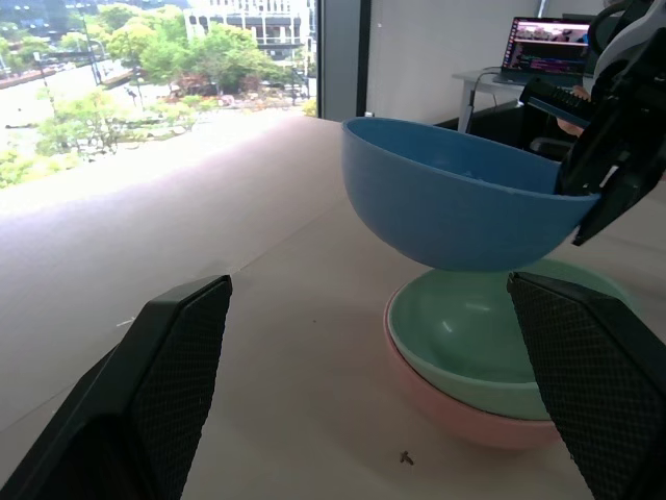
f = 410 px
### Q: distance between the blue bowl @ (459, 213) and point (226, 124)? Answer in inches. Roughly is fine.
27 inches

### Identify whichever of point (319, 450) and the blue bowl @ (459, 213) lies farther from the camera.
Point (319, 450)

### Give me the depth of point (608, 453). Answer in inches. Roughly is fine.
3 inches

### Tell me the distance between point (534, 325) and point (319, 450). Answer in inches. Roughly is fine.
7 inches

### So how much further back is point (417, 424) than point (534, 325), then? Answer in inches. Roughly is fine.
6 inches

